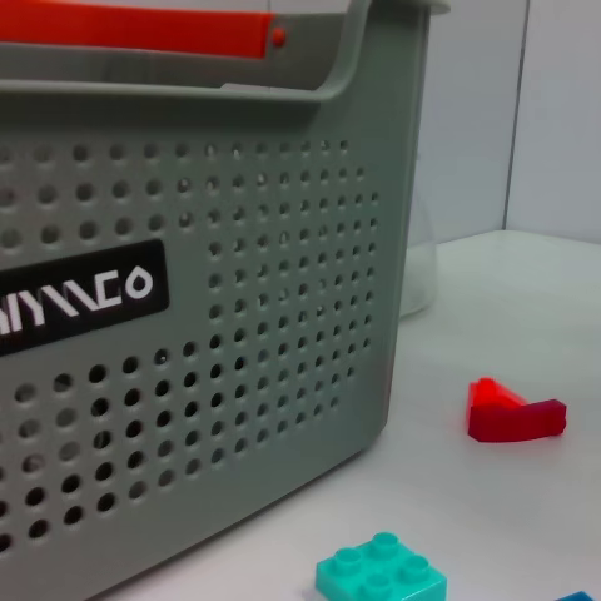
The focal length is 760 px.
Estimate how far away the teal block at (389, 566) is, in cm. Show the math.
Physical size ≈ 3.8 cm
Endpoints: (317, 566), (432, 566)
Size in pixels = 432 − 317 = 115 px
Depth = focal length × physical size / size in pixels = 760 × 3.8 / 115 = 25.1 cm
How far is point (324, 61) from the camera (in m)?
0.370
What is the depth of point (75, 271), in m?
0.204
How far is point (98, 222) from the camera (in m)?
0.206
